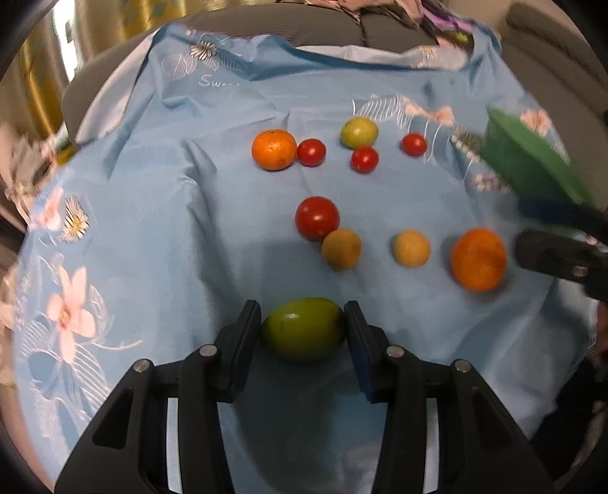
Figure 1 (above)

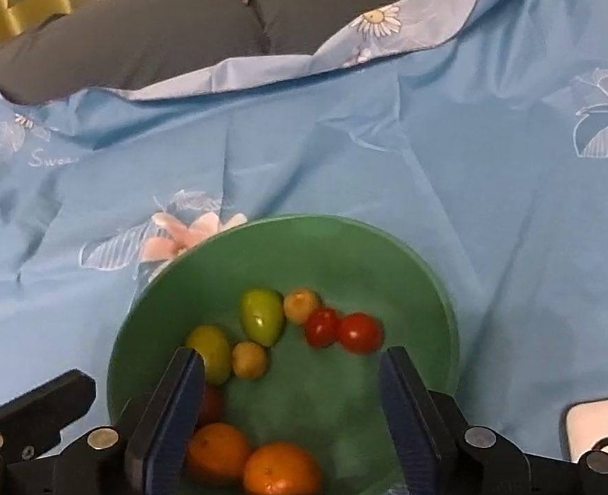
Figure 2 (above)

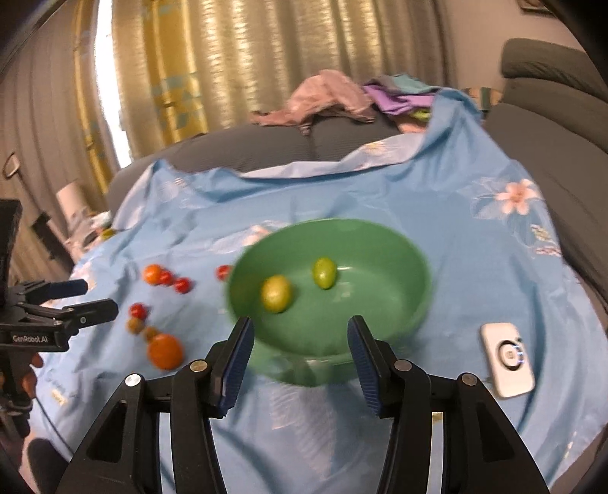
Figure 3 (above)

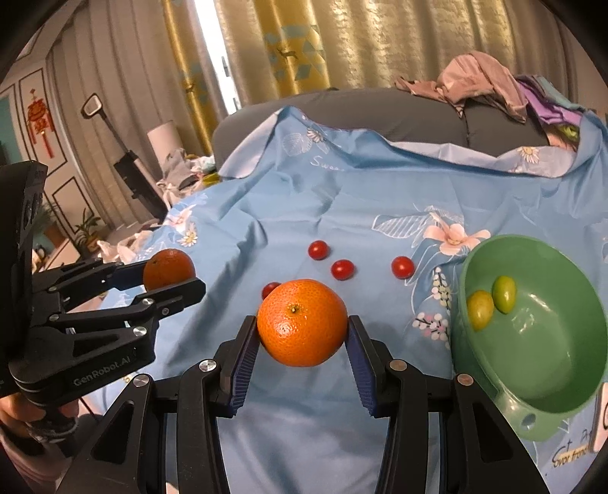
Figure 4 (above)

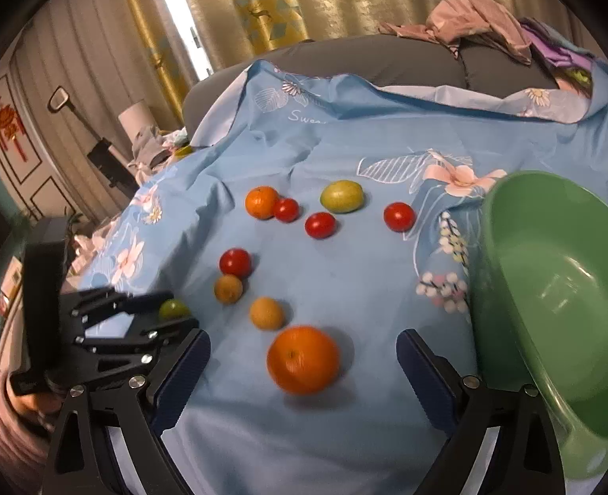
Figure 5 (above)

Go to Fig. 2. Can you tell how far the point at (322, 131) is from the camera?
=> 45.6 cm
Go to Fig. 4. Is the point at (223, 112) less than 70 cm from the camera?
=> Nope
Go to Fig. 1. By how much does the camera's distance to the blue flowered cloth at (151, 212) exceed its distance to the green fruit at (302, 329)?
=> 5.6 cm
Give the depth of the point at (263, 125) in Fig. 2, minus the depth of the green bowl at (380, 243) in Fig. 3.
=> 25.0 cm
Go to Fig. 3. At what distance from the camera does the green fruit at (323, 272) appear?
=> 29.9 cm
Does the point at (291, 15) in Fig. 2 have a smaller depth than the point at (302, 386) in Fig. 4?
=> Nope
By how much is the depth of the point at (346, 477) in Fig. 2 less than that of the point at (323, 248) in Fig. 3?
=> 8.2 cm
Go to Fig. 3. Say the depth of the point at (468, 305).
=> 24.5 cm
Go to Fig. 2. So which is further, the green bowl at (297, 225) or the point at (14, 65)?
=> The point at (14, 65)
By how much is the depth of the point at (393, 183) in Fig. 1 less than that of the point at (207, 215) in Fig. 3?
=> 36.6 cm
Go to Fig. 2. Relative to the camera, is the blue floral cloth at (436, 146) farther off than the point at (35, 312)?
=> Yep
